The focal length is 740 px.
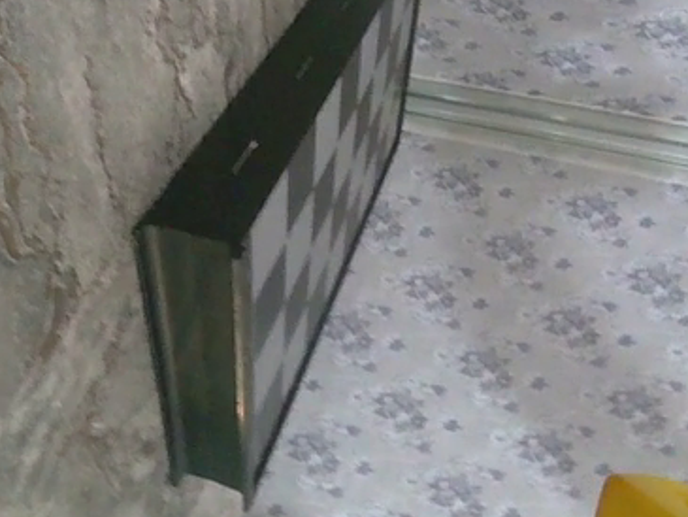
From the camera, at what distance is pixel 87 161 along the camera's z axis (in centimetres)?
23.5

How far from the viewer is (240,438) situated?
342 millimetres

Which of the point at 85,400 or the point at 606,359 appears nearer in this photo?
the point at 85,400

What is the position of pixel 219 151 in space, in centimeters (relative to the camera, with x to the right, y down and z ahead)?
(-5.3, -4.5, 30.8)

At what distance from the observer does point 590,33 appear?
0.60 metres

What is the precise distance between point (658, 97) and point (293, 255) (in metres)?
0.45

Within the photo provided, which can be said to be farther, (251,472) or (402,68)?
(402,68)

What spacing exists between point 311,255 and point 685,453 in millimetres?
404

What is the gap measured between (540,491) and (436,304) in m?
0.17

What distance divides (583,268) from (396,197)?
0.18m

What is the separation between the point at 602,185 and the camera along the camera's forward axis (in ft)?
2.33

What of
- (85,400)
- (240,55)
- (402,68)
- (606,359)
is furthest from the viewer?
(606,359)

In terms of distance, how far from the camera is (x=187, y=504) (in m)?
0.45

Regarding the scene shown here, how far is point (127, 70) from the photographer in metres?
0.24

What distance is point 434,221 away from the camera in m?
0.71

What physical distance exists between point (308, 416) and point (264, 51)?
36.7 centimetres

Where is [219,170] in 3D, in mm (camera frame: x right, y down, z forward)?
(-51, -36, 299)

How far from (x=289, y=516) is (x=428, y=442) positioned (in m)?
0.13

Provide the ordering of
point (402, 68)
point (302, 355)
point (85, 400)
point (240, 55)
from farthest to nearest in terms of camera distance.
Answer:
point (402, 68) > point (302, 355) > point (240, 55) > point (85, 400)

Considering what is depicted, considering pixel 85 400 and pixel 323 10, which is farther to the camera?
pixel 323 10

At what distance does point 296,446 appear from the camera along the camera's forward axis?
0.64 meters

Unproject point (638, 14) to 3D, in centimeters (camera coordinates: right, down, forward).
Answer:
(21.5, -18.1, 57.2)

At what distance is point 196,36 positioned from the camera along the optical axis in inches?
11.55
